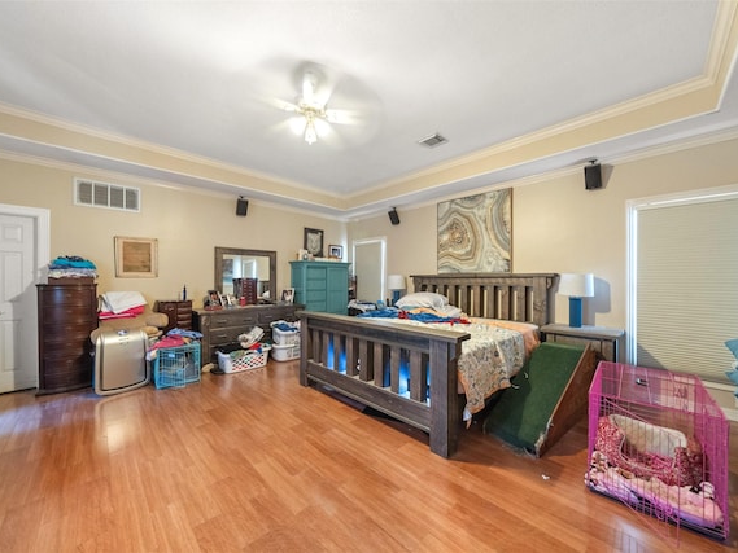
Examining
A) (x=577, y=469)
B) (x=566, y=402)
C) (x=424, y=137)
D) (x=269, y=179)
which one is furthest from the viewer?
(x=269, y=179)

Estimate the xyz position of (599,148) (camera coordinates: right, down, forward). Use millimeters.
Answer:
(2260, -1252, 2767)

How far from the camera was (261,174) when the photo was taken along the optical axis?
4.37 m

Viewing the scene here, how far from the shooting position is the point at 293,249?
5.42 m

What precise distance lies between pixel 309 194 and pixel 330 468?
4.14m

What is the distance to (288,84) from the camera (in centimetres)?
235

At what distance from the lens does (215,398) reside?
3076 mm

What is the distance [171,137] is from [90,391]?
2.92 meters

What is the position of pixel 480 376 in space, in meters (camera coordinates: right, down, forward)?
(0.88, 0.78, 2.26)

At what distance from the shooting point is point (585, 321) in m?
3.16

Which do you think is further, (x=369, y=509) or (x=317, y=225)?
(x=317, y=225)

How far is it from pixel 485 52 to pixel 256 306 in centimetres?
406

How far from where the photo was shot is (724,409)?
2.49 metres

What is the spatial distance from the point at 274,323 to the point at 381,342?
8.69 ft

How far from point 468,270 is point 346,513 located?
10.8 ft

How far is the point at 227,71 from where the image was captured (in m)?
2.21

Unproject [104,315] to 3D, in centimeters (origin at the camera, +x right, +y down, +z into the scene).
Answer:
(-307, 45, 349)

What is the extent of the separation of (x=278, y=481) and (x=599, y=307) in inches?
135

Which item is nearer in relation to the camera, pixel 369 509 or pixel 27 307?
pixel 369 509

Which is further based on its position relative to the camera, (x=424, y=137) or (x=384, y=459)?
(x=424, y=137)

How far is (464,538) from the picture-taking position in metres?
1.39

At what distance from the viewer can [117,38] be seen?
1.91 meters

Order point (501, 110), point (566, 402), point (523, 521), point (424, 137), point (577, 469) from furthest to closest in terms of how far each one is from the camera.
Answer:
point (424, 137)
point (501, 110)
point (566, 402)
point (577, 469)
point (523, 521)
